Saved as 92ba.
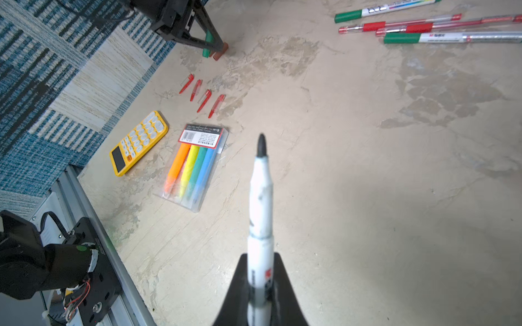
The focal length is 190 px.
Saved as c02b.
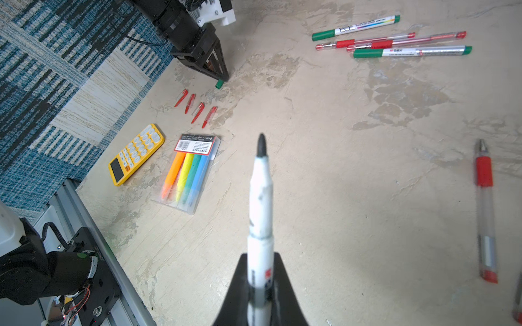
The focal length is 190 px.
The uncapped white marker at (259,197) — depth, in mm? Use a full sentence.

The uncapped white marker at (259,197) is at a depth of 66 mm.

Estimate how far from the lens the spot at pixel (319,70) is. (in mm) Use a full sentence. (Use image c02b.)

The spot at pixel (319,70) appears at a camera distance of 337 mm.

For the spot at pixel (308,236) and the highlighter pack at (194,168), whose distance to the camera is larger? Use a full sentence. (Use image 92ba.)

Of the spot at pixel (308,236) and the highlighter pack at (194,168), the camera is farther from the highlighter pack at (194,168).

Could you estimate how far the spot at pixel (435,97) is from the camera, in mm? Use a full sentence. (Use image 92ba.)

Along the camera's viewing axis, the spot at pixel (435,97) is 226 mm out.

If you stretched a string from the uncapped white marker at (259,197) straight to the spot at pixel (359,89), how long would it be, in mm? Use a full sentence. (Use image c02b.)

The 3D distance between the uncapped white marker at (259,197) and the spot at pixel (359,89) comes to 298 mm.

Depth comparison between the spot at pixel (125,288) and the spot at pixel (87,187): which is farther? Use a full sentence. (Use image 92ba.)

Measured from the camera, the farther of the spot at pixel (125,288) and the spot at pixel (87,187) is the spot at pixel (87,187).

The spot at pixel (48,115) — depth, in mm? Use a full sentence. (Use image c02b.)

The picture puts the spot at pixel (48,115) at a depth of 461 mm.

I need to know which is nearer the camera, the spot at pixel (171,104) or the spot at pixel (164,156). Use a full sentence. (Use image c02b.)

Between the spot at pixel (171,104) and the spot at pixel (164,156), the one that comes first in depth is the spot at pixel (164,156).

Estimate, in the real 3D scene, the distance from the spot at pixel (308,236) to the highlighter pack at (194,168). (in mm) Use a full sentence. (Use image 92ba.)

The segment joining the spot at pixel (308,236) and the highlighter pack at (194,168) has a length of 200 mm.

